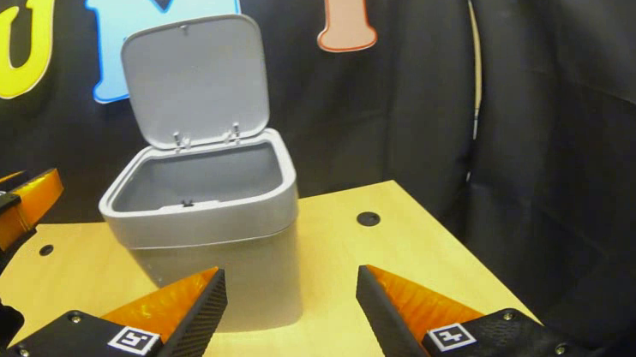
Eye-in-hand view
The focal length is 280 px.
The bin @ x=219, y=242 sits 0.245 meters from the camera.
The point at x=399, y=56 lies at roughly 0.582 meters from the camera.
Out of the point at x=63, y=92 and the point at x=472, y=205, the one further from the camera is the point at x=472, y=205.
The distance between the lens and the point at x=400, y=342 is 0.081 meters.
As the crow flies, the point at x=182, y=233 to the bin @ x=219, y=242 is 0.037 meters.
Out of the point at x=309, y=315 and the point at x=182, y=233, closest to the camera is the point at x=182, y=233.
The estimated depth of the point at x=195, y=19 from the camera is 0.258 meters.
